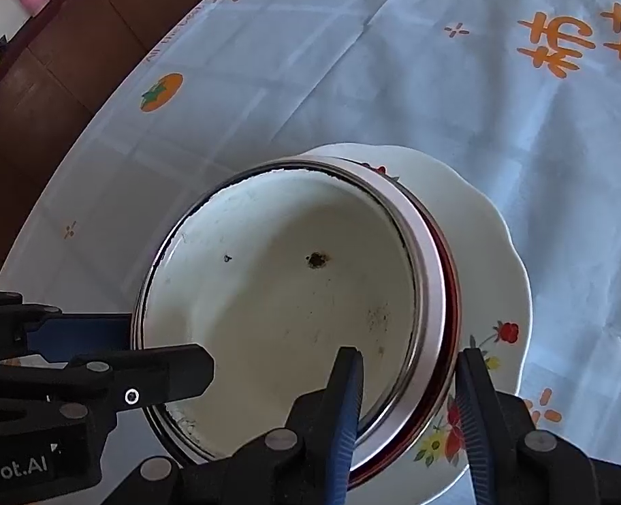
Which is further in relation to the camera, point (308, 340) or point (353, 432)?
point (308, 340)

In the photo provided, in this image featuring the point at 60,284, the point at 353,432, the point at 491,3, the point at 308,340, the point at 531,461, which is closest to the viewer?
the point at 531,461

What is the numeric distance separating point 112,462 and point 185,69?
0.364 meters

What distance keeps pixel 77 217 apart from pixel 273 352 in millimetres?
297

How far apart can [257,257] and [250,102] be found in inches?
7.66

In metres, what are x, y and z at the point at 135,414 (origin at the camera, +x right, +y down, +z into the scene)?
(-0.123, 0.106, 0.250)

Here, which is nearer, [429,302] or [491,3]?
[429,302]

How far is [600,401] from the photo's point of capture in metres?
0.150

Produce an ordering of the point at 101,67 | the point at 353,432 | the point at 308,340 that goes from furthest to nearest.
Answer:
the point at 101,67
the point at 308,340
the point at 353,432

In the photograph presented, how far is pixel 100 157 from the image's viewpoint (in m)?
0.394

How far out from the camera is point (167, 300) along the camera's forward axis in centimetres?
16.1

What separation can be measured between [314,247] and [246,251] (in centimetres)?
2.9

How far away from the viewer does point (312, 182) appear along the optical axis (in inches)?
6.13

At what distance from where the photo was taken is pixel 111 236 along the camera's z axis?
329mm

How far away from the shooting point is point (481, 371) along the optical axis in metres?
0.098

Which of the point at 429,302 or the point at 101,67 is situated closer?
the point at 429,302

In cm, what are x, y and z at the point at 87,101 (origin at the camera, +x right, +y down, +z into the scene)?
(-107.5, -67.2, 166.2)

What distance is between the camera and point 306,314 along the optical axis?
17.9 centimetres

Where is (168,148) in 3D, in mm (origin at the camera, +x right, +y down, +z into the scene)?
(-128, -88, 345)

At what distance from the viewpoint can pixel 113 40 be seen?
5.283ft

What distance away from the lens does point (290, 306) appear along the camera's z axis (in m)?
0.182

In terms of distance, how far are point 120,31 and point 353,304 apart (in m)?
2.004

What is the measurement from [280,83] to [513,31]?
19.1 cm
